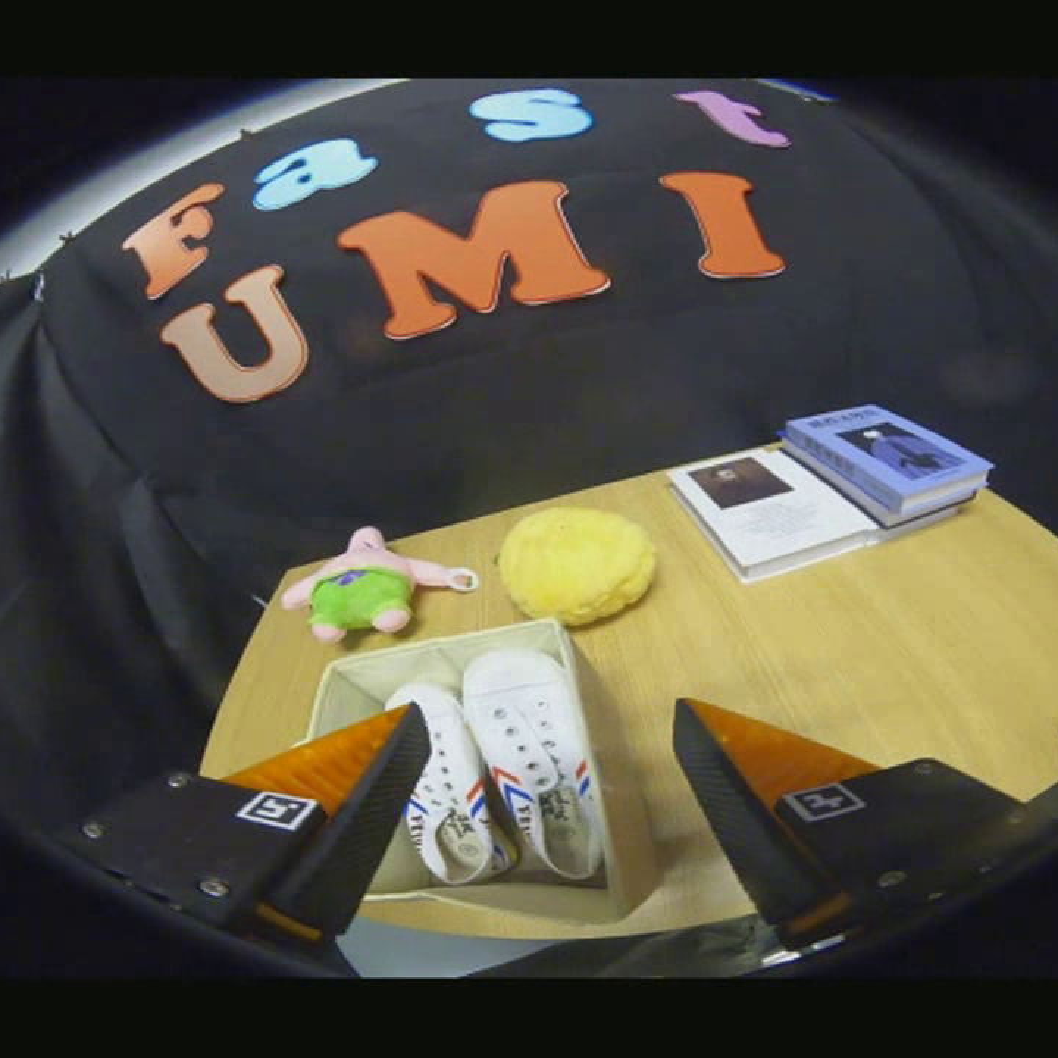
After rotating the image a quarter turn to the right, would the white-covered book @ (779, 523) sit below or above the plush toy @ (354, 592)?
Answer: below
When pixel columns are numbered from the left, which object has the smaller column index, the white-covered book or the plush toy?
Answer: the plush toy
